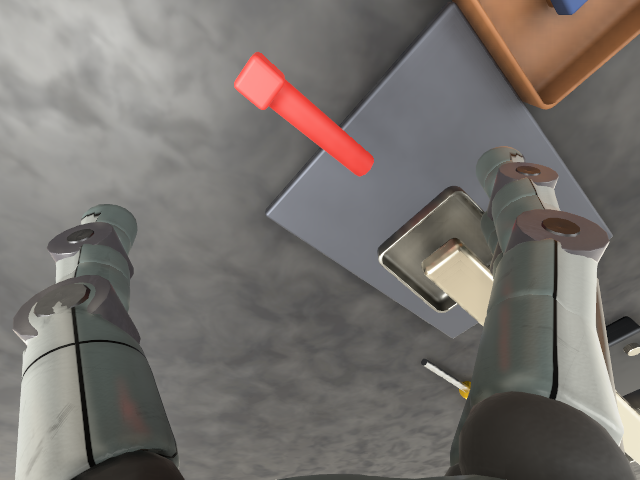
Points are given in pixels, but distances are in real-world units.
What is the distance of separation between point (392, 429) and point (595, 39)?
51.8cm

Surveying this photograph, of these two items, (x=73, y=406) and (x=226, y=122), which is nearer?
(x=73, y=406)

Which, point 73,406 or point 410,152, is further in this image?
point 410,152

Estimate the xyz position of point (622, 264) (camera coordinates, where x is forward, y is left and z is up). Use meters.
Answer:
(0.326, -0.309, -0.025)

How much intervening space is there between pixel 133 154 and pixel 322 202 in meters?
0.14

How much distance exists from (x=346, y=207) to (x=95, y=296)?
0.628ft

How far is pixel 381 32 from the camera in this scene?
0.19m

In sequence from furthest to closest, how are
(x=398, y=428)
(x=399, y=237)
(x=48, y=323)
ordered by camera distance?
(x=398, y=428), (x=399, y=237), (x=48, y=323)

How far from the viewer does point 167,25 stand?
7.15 inches

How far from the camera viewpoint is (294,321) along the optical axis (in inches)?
13.16

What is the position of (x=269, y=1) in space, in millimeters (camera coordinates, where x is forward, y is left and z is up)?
(179, 28, 134)

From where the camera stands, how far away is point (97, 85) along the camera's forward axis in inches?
7.70

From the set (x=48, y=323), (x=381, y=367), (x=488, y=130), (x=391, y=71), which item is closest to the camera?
(x=48, y=323)

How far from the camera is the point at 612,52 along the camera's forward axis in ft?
0.61

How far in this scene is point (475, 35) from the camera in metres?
0.19

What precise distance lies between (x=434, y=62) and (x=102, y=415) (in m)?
0.22

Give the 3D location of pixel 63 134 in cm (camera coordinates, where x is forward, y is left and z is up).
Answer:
(21.0, 16.9, 6.9)

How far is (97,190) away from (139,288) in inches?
3.88

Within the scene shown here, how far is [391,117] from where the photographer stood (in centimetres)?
21.2

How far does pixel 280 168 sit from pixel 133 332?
17.0cm

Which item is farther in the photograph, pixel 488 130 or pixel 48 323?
pixel 488 130

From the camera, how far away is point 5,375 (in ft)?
1.13

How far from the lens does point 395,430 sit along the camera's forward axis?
1.640ft
